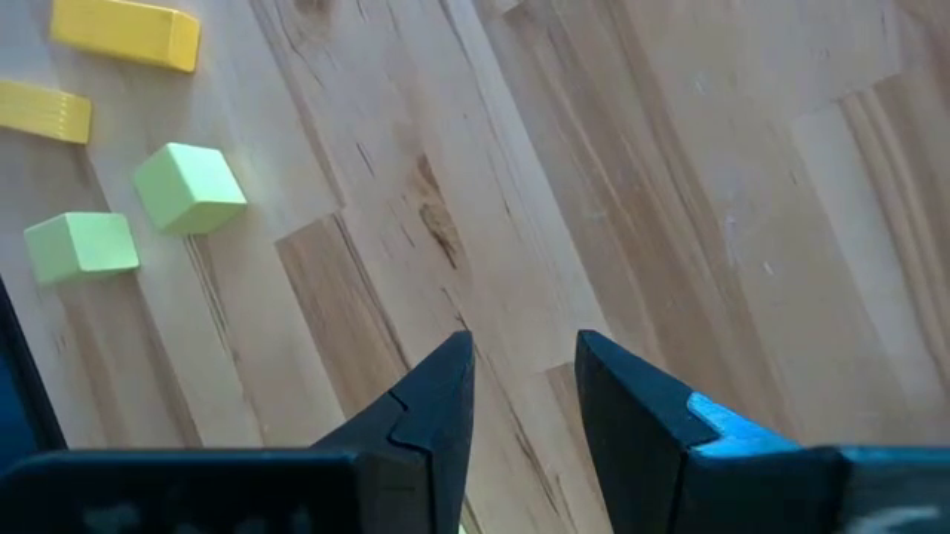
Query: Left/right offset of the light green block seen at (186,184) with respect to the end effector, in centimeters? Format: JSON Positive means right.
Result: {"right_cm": -14.0}
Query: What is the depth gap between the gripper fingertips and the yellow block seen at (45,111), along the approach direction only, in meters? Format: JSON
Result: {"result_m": 0.160}
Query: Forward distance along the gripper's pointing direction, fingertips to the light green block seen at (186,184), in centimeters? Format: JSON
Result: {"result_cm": 11.1}
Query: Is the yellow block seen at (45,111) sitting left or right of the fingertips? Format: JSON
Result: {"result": "left"}
